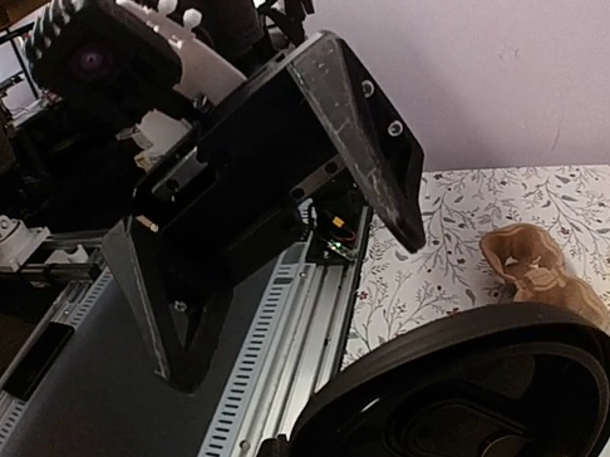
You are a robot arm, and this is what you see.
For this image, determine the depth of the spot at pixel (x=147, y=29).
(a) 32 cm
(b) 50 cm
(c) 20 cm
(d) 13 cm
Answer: (d) 13 cm
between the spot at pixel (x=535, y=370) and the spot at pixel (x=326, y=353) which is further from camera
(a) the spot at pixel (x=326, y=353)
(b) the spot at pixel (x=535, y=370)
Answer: (a) the spot at pixel (x=326, y=353)
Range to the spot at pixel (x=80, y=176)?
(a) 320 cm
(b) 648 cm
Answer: (a) 320 cm
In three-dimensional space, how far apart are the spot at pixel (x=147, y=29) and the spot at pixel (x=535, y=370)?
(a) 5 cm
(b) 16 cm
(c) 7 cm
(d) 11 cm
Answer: (b) 16 cm
